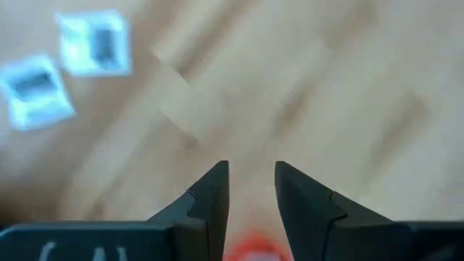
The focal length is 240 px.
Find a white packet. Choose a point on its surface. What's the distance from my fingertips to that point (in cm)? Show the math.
Where the fingertips would meet: pixel (255, 174), depth ≈ 11.0 cm
White packet: pixel (96, 51), depth ≈ 21.7 cm
Ahead = object depth - fingertip depth = 21.7 - 11.0 = 10.7 cm
Right of the fingertips ≈ -13.9 cm
Down from the fingertips ≈ -9.5 cm
Straight-line distance = sqrt(ahead^2 + right^2 + down^2) = sqrt(10.7^2 + (-13.9)^2 + (-9.5)^2) = 19.9 cm
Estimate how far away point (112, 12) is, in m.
0.219
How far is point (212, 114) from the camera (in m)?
0.225
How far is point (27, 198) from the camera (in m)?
0.215
